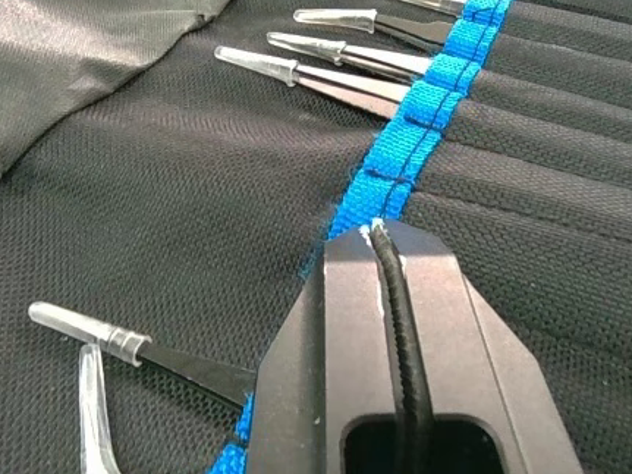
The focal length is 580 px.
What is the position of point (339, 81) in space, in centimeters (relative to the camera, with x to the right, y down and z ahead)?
(0.6, -3.7, 13.6)

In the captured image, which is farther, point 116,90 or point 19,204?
point 116,90

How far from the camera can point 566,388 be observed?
87 mm

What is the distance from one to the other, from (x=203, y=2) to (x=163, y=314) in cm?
10.8

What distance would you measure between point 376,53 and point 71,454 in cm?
11.0

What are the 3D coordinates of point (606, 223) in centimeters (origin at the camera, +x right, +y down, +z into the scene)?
(5.2, -0.2, 10.1)

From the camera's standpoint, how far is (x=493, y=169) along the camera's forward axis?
11.2 cm

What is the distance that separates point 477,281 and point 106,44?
0.112 m

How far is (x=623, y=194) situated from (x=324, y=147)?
0.059 m

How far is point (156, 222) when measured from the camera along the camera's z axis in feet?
0.371

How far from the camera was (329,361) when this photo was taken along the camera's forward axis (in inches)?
2.51

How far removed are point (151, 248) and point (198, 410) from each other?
3.3cm

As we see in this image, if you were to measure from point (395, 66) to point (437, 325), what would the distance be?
9.0 centimetres

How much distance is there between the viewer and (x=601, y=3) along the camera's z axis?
0.495 feet

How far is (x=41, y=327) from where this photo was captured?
0.326ft

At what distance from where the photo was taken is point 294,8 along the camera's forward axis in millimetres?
167

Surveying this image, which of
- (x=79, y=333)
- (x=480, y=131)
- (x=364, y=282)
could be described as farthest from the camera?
(x=480, y=131)

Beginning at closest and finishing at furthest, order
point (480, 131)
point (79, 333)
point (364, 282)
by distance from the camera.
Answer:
point (364, 282) < point (79, 333) < point (480, 131)

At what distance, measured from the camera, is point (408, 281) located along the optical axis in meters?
0.074

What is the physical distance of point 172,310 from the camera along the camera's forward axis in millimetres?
102

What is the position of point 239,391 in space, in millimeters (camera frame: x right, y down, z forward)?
(-12, 24, 91)

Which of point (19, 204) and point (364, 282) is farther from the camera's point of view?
point (19, 204)
